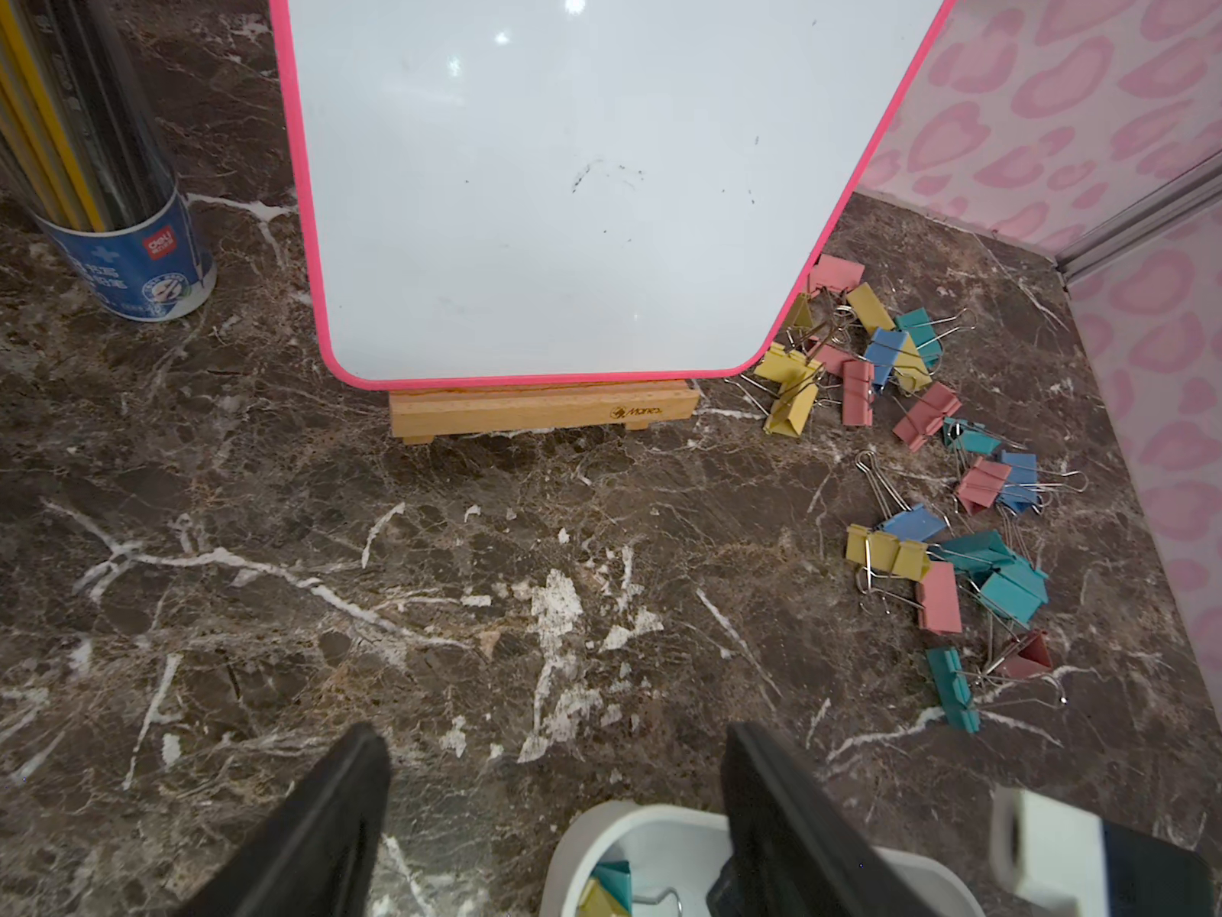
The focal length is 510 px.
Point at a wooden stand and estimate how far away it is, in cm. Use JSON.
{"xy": [547, 409], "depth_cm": 29.5}
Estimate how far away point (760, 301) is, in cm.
31.3
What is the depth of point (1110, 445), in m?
0.55
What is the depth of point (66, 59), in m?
0.19
